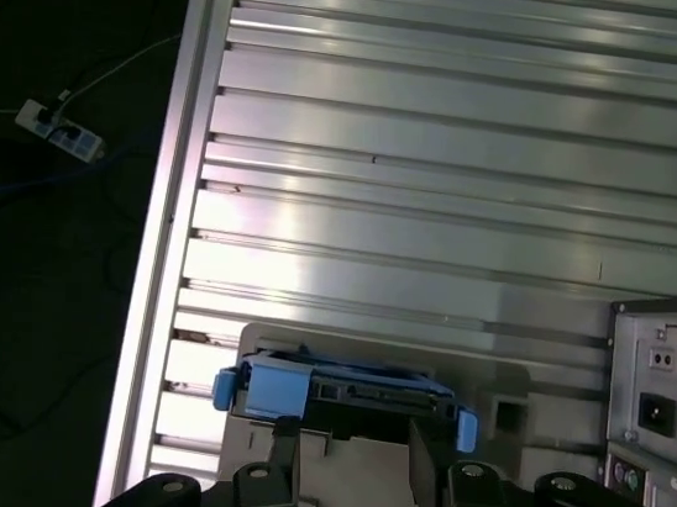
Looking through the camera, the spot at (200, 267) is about 38 centimeters away.
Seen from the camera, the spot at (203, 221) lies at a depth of 39 centimeters.
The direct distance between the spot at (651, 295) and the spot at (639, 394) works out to 8 centimeters.
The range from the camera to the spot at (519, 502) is 11 centimeters.
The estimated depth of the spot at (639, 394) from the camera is 35 centimeters.
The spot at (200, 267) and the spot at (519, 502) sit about 32 centimeters from each other.
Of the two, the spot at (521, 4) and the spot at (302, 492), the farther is the spot at (521, 4).
